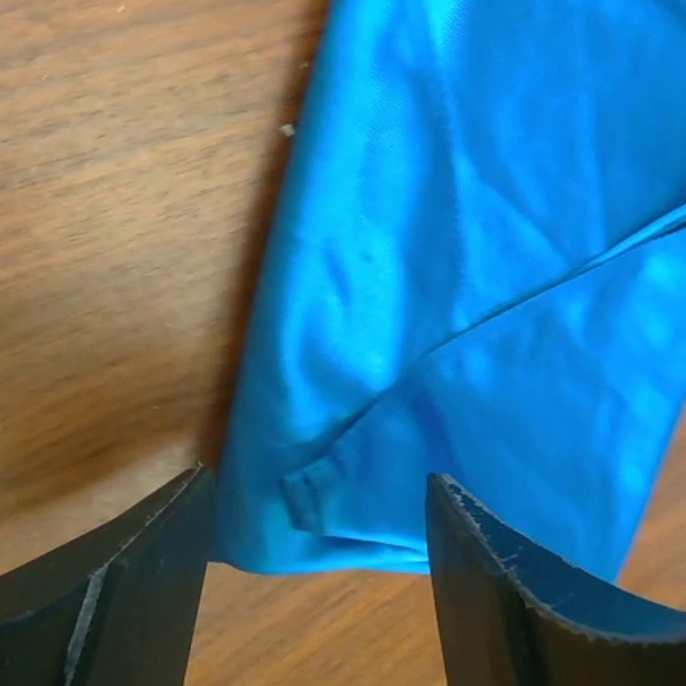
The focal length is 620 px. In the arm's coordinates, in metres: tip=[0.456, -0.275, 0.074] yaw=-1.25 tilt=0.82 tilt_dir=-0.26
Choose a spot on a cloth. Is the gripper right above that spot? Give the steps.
Cloth: at (529, 182)
Spot straight below the gripper: (266, 451)
Gap right in the picture: about 0.122 m
Gap up in the picture: about 0.085 m
Picture right, in the arm's axes = (cos(yaw), sin(yaw)) = (cos(-1.25), sin(-1.25)) = (0.315, -0.949)
Picture up, in the arm's axes = (-sin(yaw), cos(yaw)) = (0.949, 0.315)
Move = gap right * picture right + gap up * picture up = 0.122 * (0.315, -0.949) + 0.085 * (0.949, 0.315) = (0.119, -0.089) m
Target = tip + move = (0.456, -0.275) + (0.119, -0.089) = (0.575, -0.364) m
Length of the move = sqrt(0.119^2 + (-0.089)^2) = 0.149 m
Lined up (within 0.02 m)? 0.149 >= 0.02, so no
